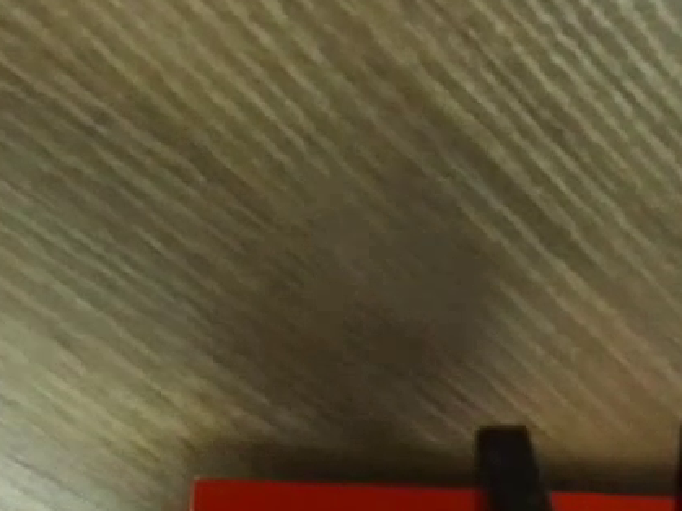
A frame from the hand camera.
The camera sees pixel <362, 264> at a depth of 20.2 centimeters.
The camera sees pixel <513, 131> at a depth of 19.3 centimeters.
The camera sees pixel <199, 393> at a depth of 21.1 centimeters.
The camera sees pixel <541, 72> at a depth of 18.9 centimeters.
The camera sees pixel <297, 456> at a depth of 21.8 centimeters.
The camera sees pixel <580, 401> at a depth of 21.6 centimeters.
